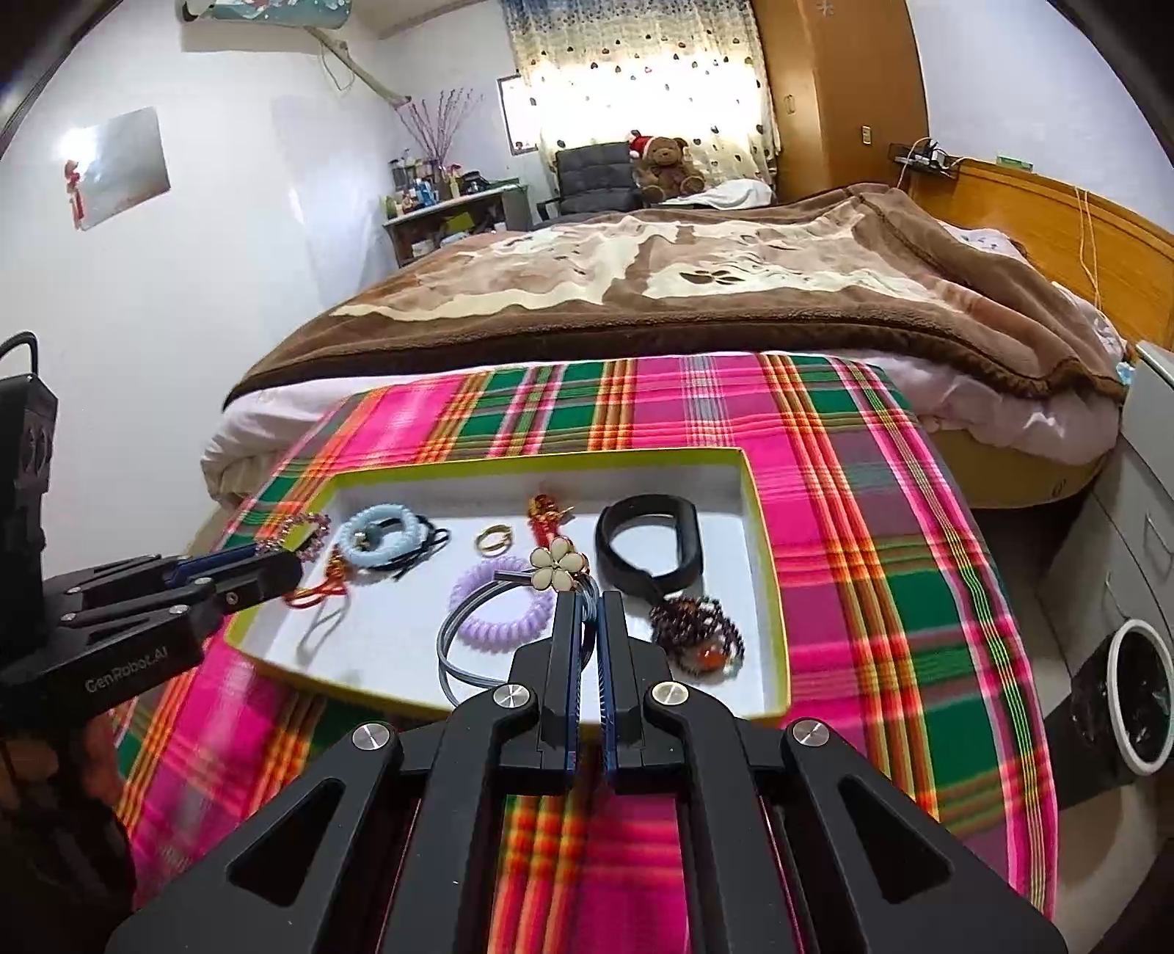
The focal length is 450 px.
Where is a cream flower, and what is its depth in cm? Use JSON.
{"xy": [552, 564], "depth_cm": 12.9}
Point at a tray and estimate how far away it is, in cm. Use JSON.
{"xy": [365, 647], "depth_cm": 21.2}
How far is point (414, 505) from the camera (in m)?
0.291
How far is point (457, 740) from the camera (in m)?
0.066
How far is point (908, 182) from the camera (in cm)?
114.4
